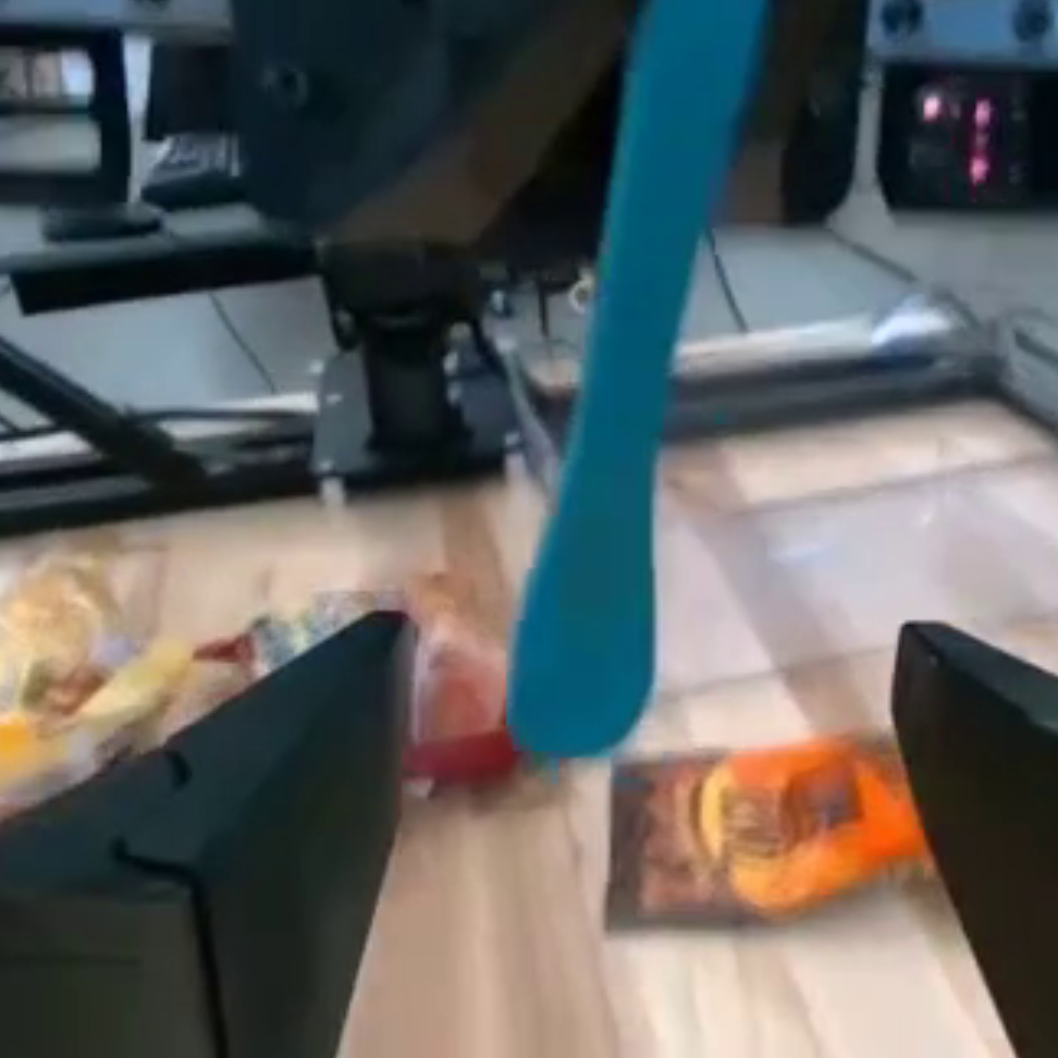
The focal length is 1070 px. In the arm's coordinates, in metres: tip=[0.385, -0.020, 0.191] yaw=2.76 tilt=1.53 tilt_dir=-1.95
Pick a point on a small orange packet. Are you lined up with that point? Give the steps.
Small orange packet: pixel (749, 831)
Going straight down, the gripper lands at: (662, 659)
Offset right in the image ~ 0.037 m
Offset up in the image ~ 0.187 m (measured in the arm's xy plane; from this camera angle, the point appears below the landing spot)
Image right, in the arm's axes = (cos(yaw), sin(yaw)) = (cos(2.76), sin(2.76)) = (-0.928, 0.372)
Image up, in the arm's axes = (-sin(yaw), cos(yaw)) = (-0.372, -0.928)
Move = offset right * image right + offset up * image up = 0.037 * (-0.928, 0.372) + 0.187 * (-0.372, -0.928) = (-0.104, -0.160) m
Goal = tip + move = (0.385, -0.020) + (-0.104, -0.160) = (0.281, -0.180) m
Length of the move = sqrt((-0.104)**2 + (-0.160)**2) = 0.191 m
Lined up (within 0.02 m)? 0.191 >= 0.02, so no
